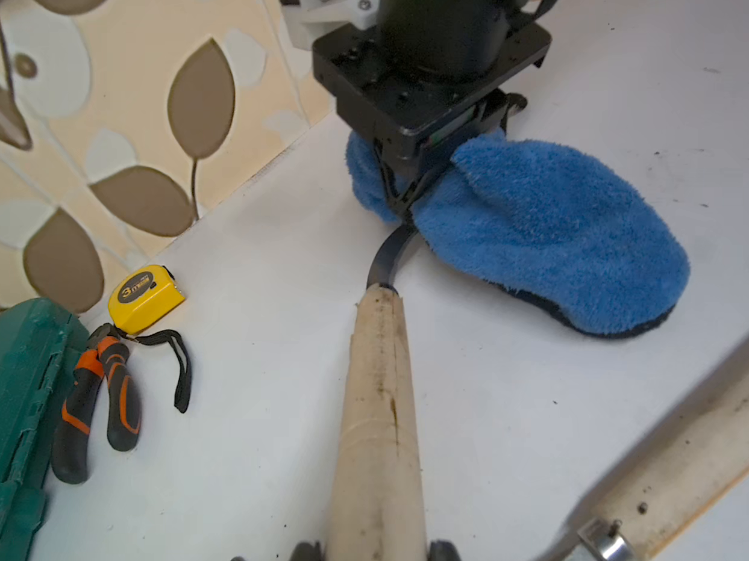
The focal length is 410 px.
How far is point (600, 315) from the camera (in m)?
0.183
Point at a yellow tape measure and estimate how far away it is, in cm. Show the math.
Pixel: (145, 295)
Edges: (112, 320), (171, 277)
Span in pixels = √((171 - 112)² + (320 - 277)²) = 73 px
Actual span ≈ 5.8 cm
Depth = focal length × actual span / span in pixels = 410 × 5.8 / 73 = 32.6 cm
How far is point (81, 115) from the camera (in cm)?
39.1
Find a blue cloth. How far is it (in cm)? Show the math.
Pixel: (531, 217)
Edges: (446, 173), (681, 292)
Span in pixels = √((681 - 446)² + (292 - 173)²) = 263 px
Actual span ≈ 11.9 cm
Depth = focal length × actual span / span in pixels = 410 × 11.9 / 263 = 18.6 cm
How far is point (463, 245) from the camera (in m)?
0.210
